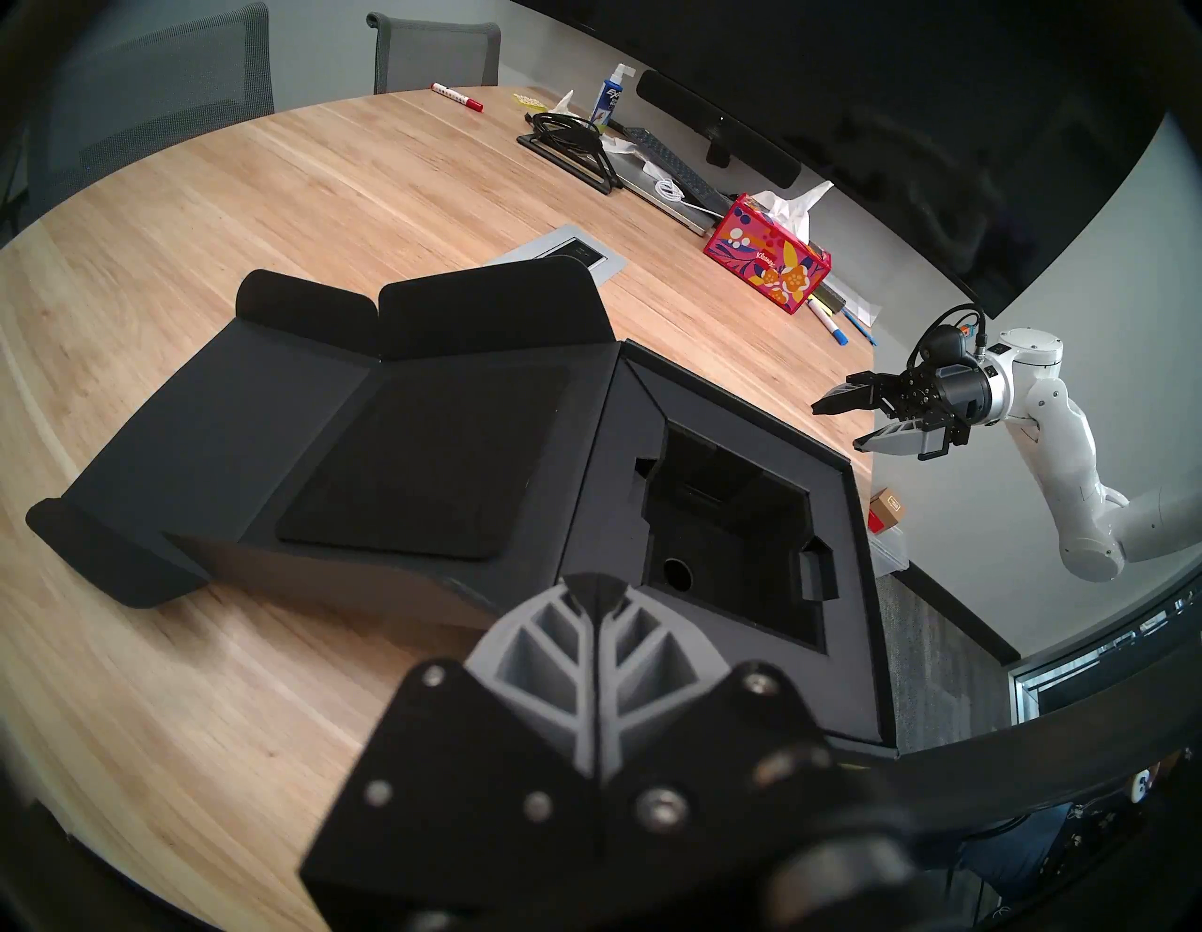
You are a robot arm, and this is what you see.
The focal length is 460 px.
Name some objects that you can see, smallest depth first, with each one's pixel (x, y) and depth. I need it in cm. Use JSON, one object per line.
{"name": "open black box", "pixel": [463, 445], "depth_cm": 26.6}
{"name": "gray mesh chair", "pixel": [410, 54], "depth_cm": 84.0}
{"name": "colorful tissue box", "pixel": [746, 242], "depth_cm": 85.5}
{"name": "black cable", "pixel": [573, 136], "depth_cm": 91.6}
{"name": "blue spray bottle", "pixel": [610, 92], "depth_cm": 102.1}
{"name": "black keyboard", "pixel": [692, 184], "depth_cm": 102.6}
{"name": "black soundbar", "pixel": [728, 136], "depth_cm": 103.0}
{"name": "brown cardboard box", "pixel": [886, 509], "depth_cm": 151.0}

